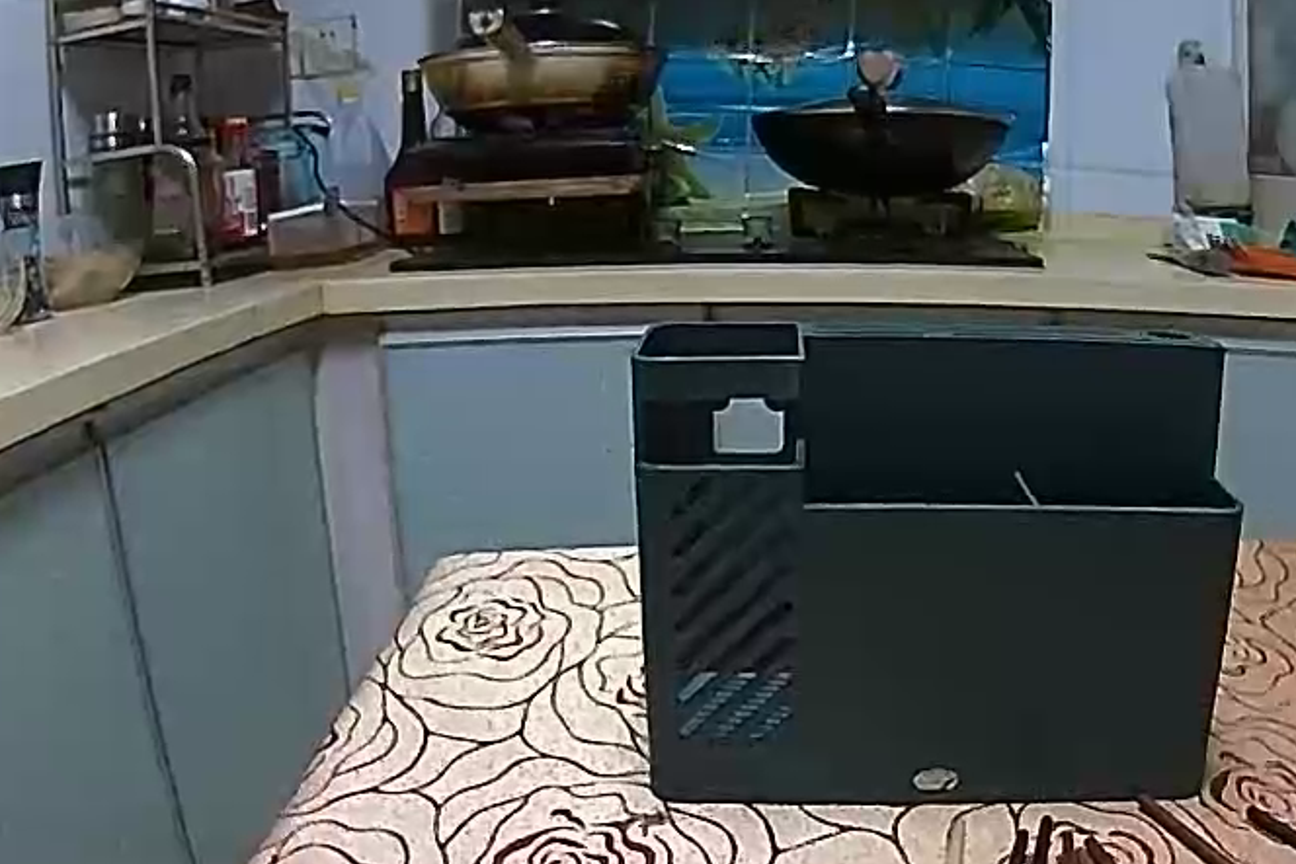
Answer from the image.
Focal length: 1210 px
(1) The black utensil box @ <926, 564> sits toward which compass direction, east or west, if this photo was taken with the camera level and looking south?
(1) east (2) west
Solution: (2)
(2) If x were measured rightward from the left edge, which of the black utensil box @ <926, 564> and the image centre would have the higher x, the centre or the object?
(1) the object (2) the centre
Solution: (1)
